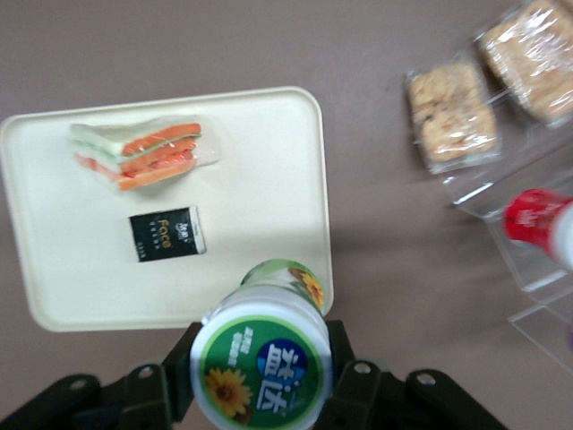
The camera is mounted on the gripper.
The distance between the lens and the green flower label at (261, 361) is 123 mm.
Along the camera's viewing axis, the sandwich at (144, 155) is 319 mm out.
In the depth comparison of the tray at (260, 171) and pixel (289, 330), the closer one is pixel (289, 330).
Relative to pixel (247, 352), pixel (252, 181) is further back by 270 mm.
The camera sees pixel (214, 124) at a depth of 386 mm.
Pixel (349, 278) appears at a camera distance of 402 mm.
